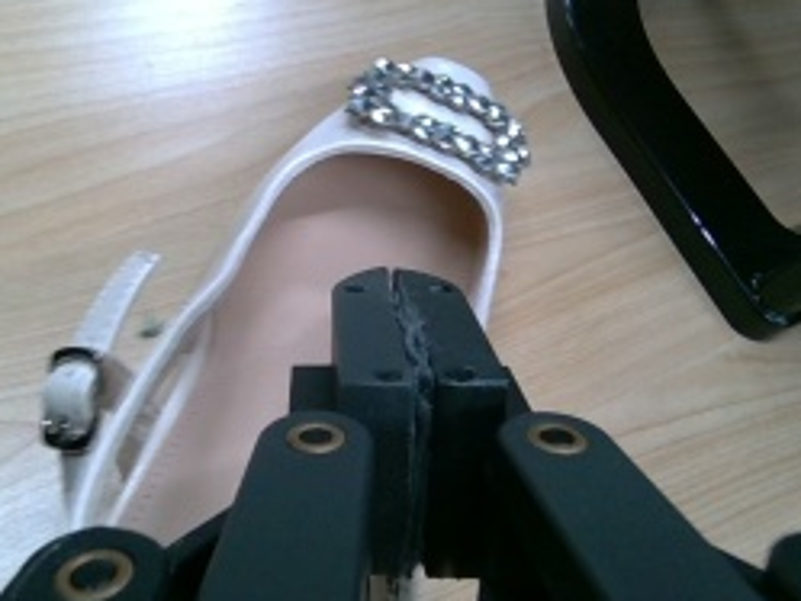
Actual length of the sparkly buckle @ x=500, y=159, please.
57 millimeters.
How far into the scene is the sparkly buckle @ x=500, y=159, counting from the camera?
208 millimeters.
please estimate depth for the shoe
225 millimeters.
